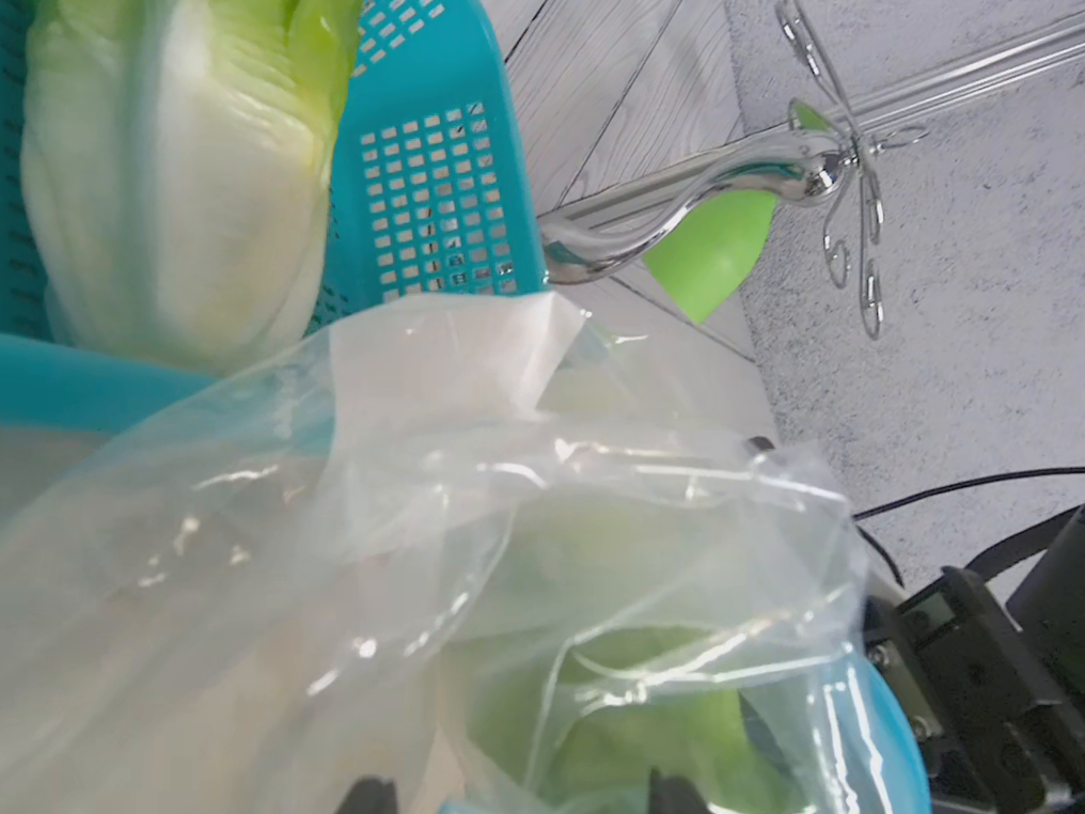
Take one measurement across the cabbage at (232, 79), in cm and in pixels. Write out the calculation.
Real size ~ 9.2 cm
Opposite edges: (26, 87), (349, 75)
Size in pixels = sqrt((349 - 26)**2 + (87 - 75)**2) = 323 px
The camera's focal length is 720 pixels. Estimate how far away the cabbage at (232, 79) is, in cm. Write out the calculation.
Depth = focal length * real size / size in pixels = 720 * 9.2 / 323 = 20.5 cm
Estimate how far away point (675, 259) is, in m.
0.57
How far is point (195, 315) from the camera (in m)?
0.19
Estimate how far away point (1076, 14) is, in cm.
66.9
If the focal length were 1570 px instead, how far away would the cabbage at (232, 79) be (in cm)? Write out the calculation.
Depth = focal length * real size / size in pixels = 1570 * 9.2 / 323 = 44.7 cm
